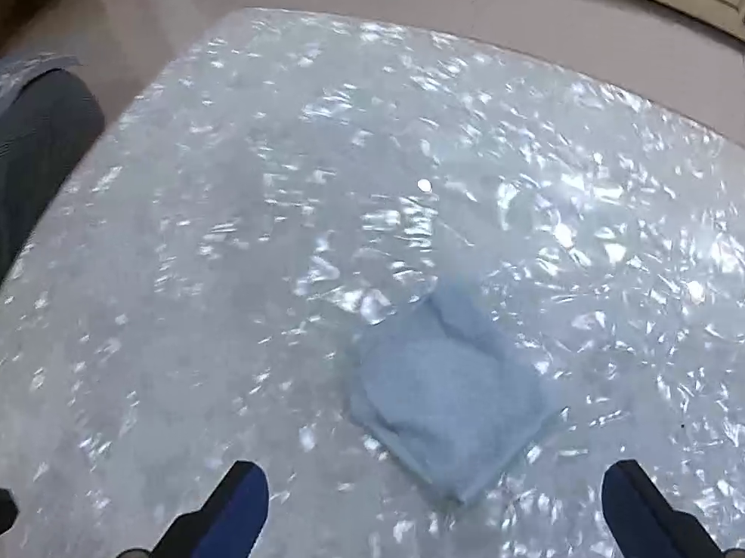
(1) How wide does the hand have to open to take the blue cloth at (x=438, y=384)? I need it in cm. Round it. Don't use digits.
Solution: nine centimetres
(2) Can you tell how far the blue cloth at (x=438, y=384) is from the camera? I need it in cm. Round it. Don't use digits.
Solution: twenty-one centimetres
